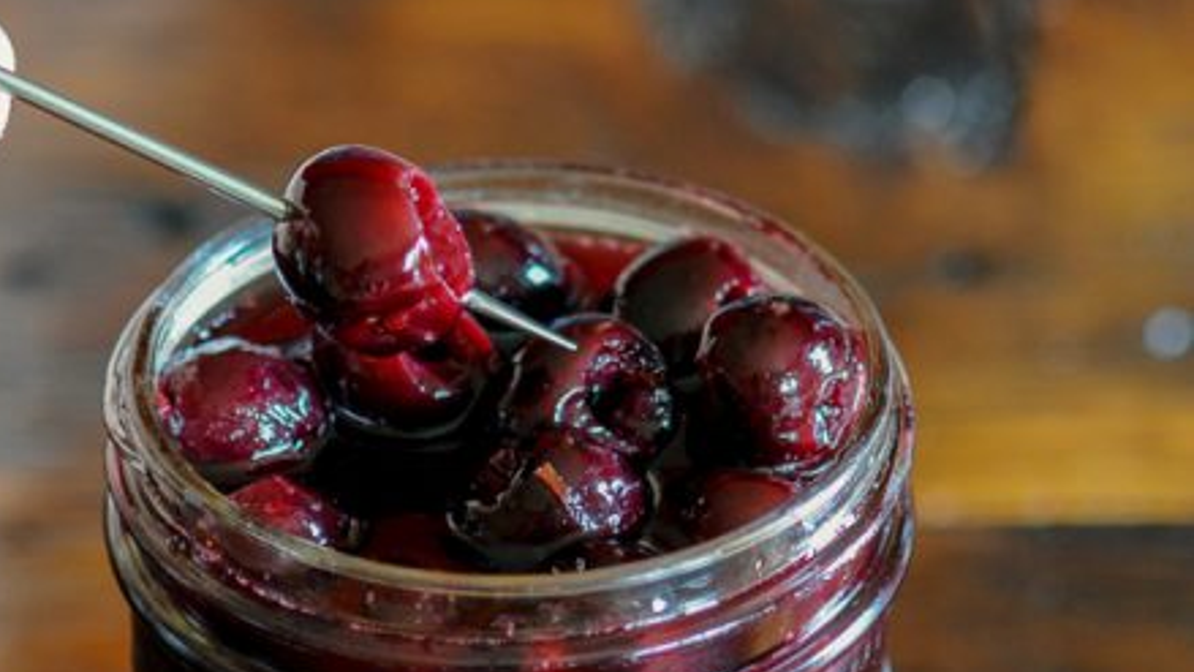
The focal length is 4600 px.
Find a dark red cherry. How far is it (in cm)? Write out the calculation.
Pixel: (371, 251)
Endpoints: (308, 161), (436, 341)
Size in pixels = sqrt((436 - 308)^2 + (341 - 161)^2) = 221 px
True size ≈ 2.3 cm
Distance = focal length * true size / size in pixels = 4600 * 2.3 / 221 = 47.9 cm
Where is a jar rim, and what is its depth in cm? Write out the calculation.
Pixel: (575, 216)
Endpoints: (107, 412), (901, 384)
Size in pixels = sqrt((901 - 107)^2 + (412 - 384)^2) = 794 px
True size ≈ 8.5 cm
Distance = focal length * true size / size in pixels = 4600 * 8.5 / 794 = 49.2 cm
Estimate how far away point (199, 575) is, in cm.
47.3
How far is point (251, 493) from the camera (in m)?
0.47
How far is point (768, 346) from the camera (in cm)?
47.6
